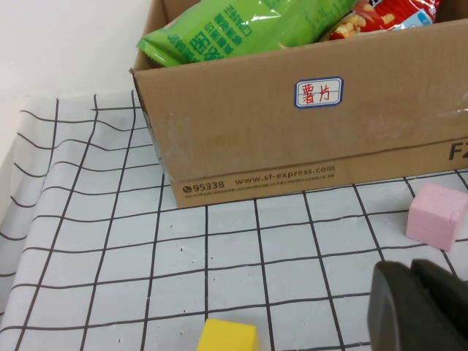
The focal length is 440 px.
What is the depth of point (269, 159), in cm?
40.1
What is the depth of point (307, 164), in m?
0.408
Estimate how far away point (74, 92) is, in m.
0.595
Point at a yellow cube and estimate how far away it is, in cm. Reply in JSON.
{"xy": [228, 336], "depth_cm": 29.0}
